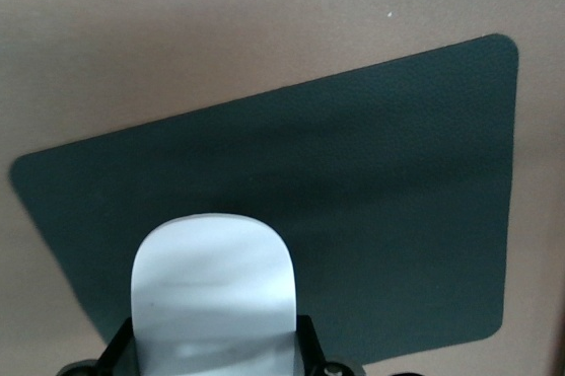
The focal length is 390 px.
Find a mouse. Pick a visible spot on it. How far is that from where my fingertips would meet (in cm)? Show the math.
Where the fingertips would meet: pixel (218, 334), depth ≈ 16.4 cm
Mouse: pixel (214, 293), depth ≈ 14.1 cm
Ahead = object depth − fingertip depth = 14.1 − 16.4 = -2.3 cm
Right of the fingertips ≈ 0.0 cm
Down from the fingertips ≈ -2.4 cm
Distance = √(ahead² + right² + down²) = √((-2.3)² + 0.0² + (-2.4)²) = 3.3 cm
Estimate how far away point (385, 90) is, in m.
0.15
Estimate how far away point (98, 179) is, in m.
0.16
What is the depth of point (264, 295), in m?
0.14
